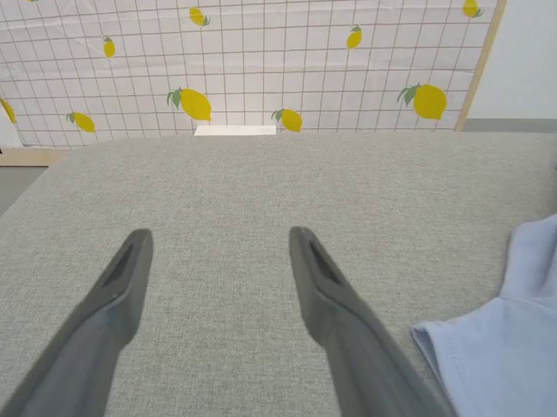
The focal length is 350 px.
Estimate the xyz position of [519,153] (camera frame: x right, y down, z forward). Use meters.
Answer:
(0.250, -0.058, 0.416)

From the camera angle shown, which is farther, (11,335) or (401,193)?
(401,193)

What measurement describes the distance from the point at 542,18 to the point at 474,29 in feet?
1.048

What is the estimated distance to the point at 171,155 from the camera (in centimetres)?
40.5

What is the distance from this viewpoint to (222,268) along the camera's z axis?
10.15 inches

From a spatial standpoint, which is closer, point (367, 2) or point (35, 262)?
point (35, 262)

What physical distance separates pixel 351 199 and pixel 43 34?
2.948 feet

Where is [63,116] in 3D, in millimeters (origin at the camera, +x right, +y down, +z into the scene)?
(-617, -272, 915)

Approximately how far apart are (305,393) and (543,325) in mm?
149

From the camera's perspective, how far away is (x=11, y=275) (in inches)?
9.86

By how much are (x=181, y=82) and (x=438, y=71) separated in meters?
0.623

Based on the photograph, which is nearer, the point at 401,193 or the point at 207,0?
the point at 401,193

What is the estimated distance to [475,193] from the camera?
0.346 meters

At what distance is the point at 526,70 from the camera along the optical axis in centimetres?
110.7

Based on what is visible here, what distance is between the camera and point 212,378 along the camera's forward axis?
0.647 feet

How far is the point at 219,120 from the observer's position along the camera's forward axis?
3.130 feet

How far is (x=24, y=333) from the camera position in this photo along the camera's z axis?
21.0cm
